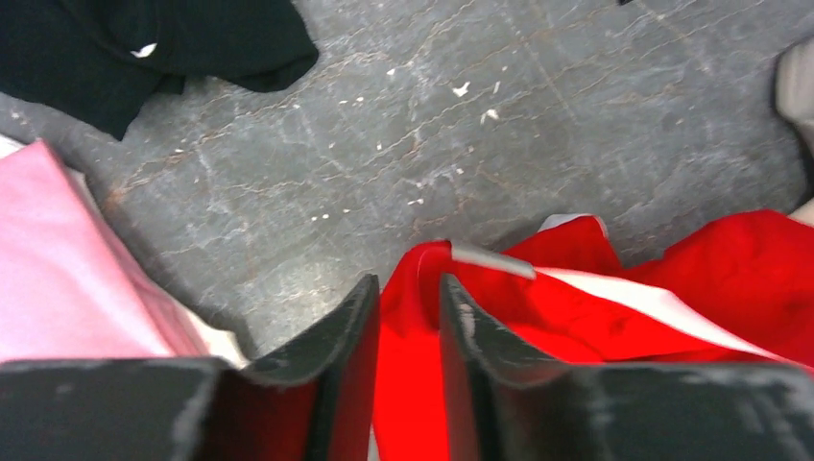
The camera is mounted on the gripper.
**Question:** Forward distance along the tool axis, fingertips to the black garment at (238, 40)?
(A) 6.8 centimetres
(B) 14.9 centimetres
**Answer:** (B)

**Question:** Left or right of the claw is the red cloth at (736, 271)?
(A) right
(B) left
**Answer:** (A)

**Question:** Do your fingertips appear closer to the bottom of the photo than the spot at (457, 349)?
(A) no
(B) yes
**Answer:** (A)

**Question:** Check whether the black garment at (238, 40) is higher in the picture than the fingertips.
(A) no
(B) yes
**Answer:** (B)

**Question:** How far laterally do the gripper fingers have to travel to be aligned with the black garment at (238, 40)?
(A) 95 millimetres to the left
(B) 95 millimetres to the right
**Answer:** (A)

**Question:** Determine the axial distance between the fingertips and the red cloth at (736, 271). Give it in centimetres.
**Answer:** 2.3 centimetres.

